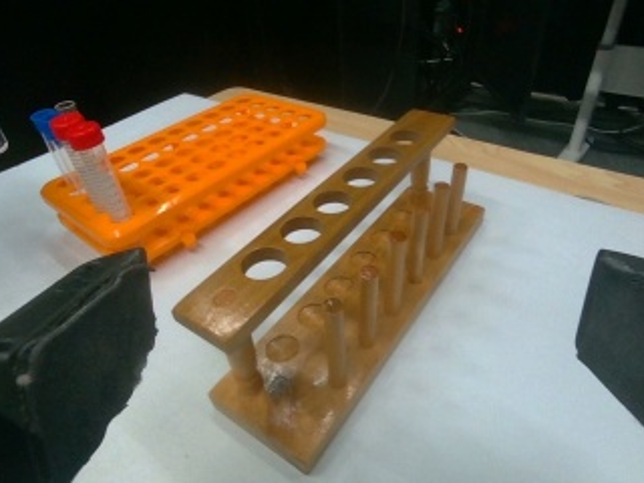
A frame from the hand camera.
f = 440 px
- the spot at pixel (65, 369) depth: 6 centimetres
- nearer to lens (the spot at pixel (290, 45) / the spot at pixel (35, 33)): the spot at pixel (35, 33)
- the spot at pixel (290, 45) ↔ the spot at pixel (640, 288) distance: 171 centimetres
